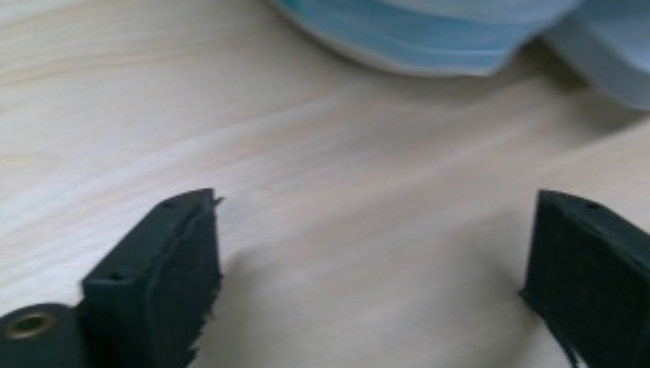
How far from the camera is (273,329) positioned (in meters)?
0.11

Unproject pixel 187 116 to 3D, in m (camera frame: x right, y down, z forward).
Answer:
(-0.037, -0.018, 0.131)

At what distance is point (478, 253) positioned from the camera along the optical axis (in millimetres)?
118

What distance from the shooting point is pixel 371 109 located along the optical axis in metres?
0.14

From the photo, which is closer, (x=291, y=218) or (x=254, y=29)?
(x=291, y=218)

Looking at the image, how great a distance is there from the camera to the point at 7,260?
0.11m

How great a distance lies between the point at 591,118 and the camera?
13.6 centimetres

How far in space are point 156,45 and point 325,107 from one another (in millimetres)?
53

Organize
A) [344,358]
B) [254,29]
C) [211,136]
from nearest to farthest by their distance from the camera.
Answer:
[344,358]
[211,136]
[254,29]

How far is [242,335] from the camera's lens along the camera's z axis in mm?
109

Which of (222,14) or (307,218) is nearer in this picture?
(307,218)

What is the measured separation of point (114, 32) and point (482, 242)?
0.12m

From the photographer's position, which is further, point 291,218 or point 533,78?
point 533,78

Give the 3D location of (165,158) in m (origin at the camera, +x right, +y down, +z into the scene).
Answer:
(-0.042, -0.007, 0.127)

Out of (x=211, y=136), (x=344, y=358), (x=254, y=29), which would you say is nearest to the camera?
(x=344, y=358)

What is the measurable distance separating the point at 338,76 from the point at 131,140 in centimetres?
6.0

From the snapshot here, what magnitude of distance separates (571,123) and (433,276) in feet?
0.20

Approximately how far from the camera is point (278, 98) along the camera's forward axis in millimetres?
135

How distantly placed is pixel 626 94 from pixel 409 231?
67 millimetres

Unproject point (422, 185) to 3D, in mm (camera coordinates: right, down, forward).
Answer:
(26, 0, 126)

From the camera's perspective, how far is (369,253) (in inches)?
4.63

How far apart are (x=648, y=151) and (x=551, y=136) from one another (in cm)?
2.6

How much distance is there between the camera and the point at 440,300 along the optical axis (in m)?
0.11
